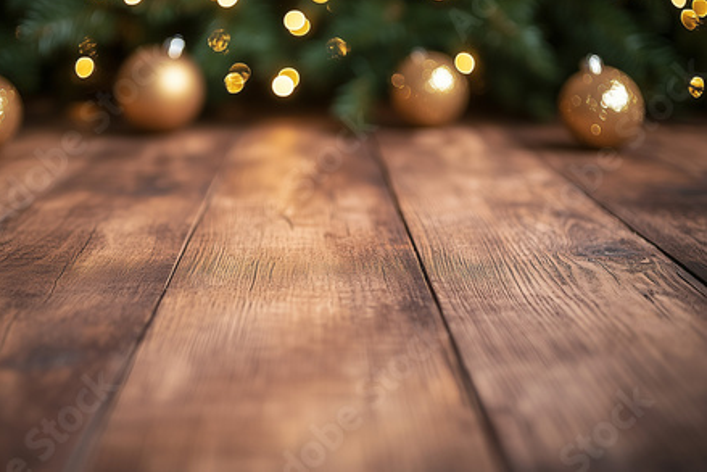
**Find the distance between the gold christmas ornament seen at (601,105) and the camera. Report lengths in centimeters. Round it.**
roughly 74 centimeters

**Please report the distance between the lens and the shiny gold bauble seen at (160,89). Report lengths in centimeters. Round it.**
roughly 81 centimeters

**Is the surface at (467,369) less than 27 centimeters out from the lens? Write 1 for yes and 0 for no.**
0

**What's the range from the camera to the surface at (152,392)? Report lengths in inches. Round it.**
roughly 19 inches

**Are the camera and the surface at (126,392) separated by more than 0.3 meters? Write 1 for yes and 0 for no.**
1

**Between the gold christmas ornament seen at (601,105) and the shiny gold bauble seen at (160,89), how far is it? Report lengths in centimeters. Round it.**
roughly 32 centimeters

